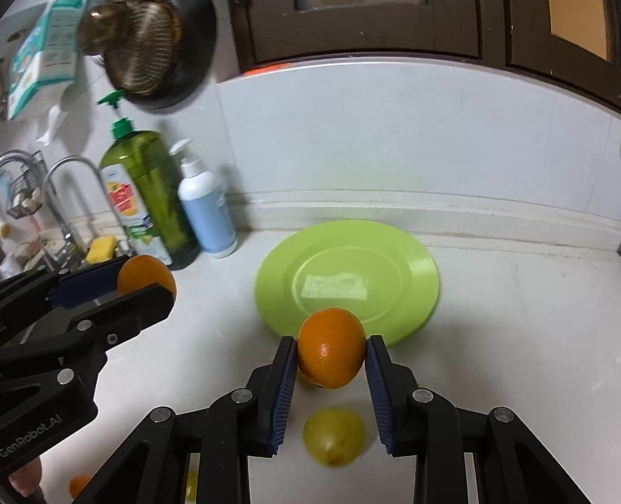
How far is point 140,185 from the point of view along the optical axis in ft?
1.04

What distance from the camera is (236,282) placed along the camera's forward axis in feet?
1.23

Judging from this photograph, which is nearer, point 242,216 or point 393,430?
point 393,430

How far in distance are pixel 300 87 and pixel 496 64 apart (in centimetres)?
28.7

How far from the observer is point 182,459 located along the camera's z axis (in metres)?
0.06

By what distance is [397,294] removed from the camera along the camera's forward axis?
0.31 meters

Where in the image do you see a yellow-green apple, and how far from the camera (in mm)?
[334, 439], 161 mm

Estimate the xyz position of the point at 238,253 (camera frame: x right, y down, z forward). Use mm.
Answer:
(-113, 1, 423)

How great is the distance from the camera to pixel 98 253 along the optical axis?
50.2 centimetres

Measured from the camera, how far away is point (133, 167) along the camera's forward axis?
30.3 cm

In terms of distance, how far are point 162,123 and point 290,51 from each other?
0.765 ft

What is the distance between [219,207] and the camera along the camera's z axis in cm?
37.5

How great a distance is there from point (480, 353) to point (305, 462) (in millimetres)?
202

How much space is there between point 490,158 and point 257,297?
0.36 meters

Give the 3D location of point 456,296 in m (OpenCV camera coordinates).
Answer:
(0.174, 0.051, 0.297)

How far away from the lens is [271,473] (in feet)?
0.59

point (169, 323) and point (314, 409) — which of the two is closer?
point (314, 409)

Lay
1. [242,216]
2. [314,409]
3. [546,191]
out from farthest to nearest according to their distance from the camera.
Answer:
[242,216]
[546,191]
[314,409]

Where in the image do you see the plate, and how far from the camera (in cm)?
(372, 274), 33.9 cm
